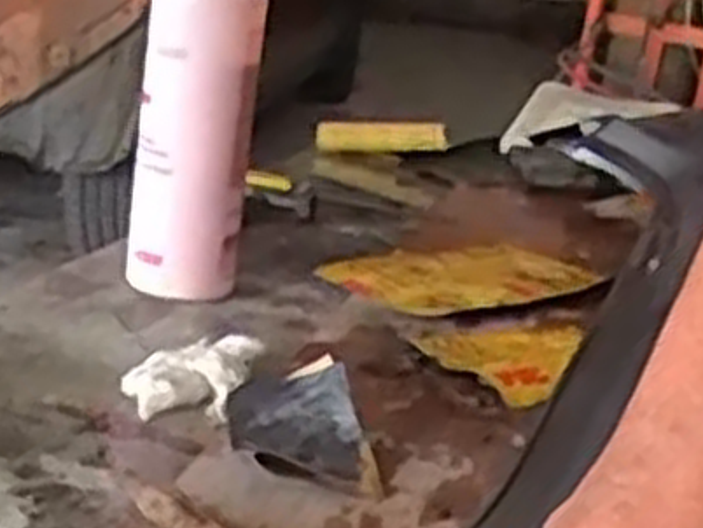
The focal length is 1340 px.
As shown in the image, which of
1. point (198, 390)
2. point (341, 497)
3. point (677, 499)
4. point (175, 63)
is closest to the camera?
point (677, 499)

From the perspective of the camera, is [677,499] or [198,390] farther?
[198,390]

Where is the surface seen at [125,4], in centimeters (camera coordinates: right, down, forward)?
(-42.0, -48.3, 247.1)

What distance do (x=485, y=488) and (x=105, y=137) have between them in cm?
188.5

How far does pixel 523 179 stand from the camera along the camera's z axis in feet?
4.563

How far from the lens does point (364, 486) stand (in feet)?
2.239

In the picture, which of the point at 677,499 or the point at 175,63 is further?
the point at 175,63

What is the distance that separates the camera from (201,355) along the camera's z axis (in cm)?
79.7

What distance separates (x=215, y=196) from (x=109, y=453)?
10.82 inches

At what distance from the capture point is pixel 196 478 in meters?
0.677

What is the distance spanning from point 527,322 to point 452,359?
0.324 feet

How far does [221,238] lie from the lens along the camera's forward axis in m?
0.942

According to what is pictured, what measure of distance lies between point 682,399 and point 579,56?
2492 millimetres

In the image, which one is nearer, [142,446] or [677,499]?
[677,499]

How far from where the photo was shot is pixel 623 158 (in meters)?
1.252

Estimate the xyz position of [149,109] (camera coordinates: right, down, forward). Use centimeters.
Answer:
(-13.9, -10.7, 91.9)

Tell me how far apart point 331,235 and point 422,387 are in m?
0.373

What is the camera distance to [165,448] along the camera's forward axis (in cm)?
71.5

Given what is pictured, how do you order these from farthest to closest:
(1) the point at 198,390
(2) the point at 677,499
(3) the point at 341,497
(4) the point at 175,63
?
(4) the point at 175,63, (1) the point at 198,390, (3) the point at 341,497, (2) the point at 677,499

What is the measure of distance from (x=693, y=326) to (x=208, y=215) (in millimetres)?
528

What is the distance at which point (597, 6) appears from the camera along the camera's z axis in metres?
2.820

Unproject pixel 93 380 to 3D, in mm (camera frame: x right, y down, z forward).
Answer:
(-154, 70, 794)

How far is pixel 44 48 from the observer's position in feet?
8.070
